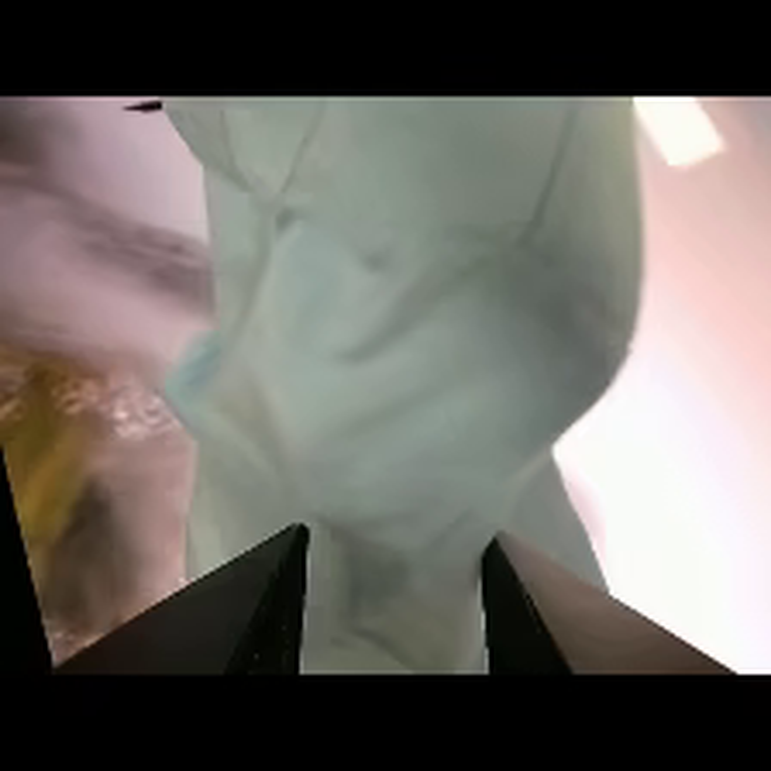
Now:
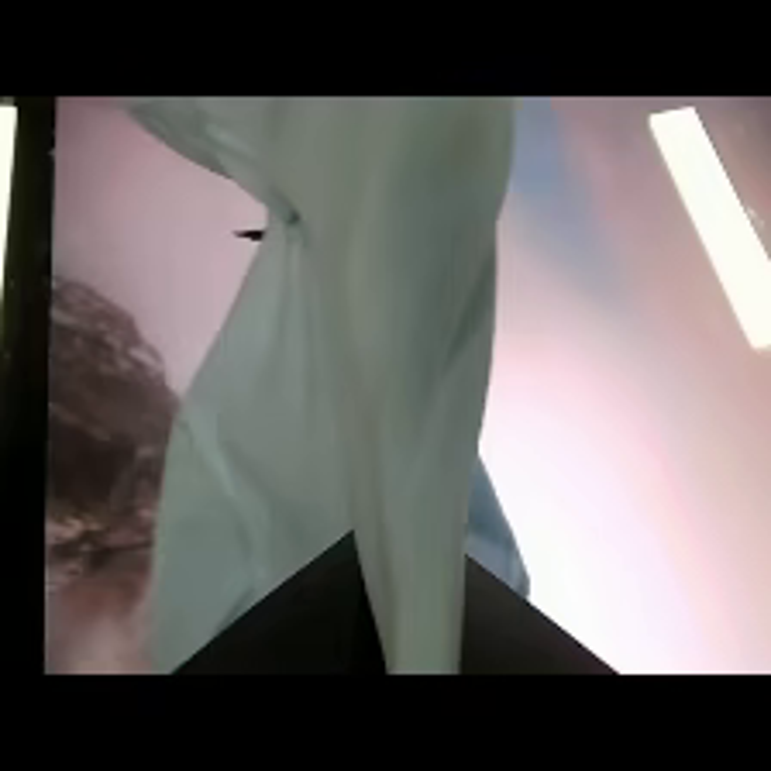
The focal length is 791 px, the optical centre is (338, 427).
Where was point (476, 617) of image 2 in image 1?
on the gripper
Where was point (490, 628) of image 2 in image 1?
on the gripper
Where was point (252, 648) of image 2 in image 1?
on the gripper
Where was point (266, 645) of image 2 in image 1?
on the gripper
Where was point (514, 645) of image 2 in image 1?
on the gripper
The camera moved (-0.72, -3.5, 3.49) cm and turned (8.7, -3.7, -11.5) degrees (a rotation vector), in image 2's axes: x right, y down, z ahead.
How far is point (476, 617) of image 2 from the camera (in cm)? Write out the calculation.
In image 1: it moves with the camera, so can't triangulate
Depth by eye ≈ 12.0 cm
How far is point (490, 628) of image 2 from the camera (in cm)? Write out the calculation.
In image 1: it moves with the camera, so can't triangulate
Depth by eye ≈ 11.5 cm
